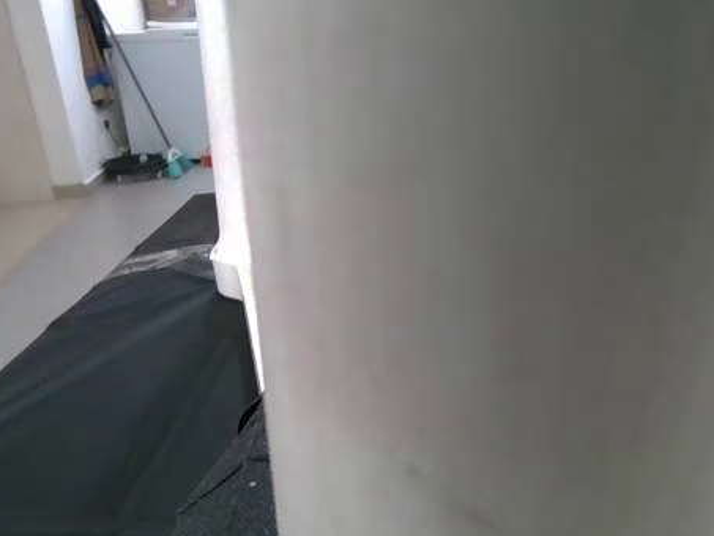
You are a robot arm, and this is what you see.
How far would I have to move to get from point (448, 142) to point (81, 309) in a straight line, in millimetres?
Around 552 mm, point to point.
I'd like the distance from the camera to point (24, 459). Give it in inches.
Somewhere near 14.5 in.
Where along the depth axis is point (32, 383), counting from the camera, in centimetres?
Maybe 44.0 cm.
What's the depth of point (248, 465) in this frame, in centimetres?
I'd estimate 7.6 cm.
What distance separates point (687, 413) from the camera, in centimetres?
About 4.8 cm.
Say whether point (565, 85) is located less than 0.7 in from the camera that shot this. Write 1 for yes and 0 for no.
0
